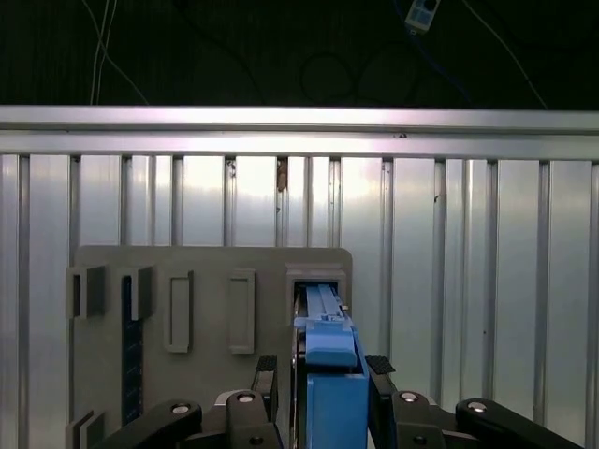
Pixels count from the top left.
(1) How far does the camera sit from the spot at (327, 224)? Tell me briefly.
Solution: Looks like 284 millimeters.
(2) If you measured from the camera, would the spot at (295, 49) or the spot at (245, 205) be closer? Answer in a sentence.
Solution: That would be the spot at (245, 205).
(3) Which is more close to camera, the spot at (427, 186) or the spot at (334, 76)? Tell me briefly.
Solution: Looks like the spot at (427, 186).
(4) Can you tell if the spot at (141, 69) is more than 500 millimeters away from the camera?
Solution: Yep
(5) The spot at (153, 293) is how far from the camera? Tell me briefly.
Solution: Depth: 273 millimeters.
